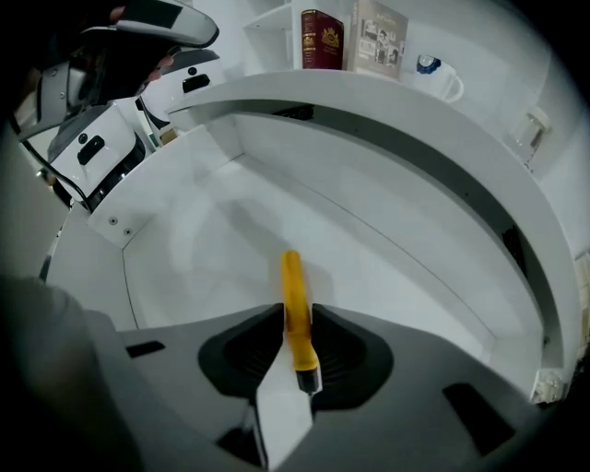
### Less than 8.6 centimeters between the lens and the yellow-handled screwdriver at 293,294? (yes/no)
No.

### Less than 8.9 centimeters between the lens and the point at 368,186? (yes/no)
No.

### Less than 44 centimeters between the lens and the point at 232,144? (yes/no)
Yes.

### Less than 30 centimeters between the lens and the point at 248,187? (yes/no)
Yes.

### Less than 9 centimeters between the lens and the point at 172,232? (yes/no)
No.

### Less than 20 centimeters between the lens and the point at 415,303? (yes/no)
Yes.

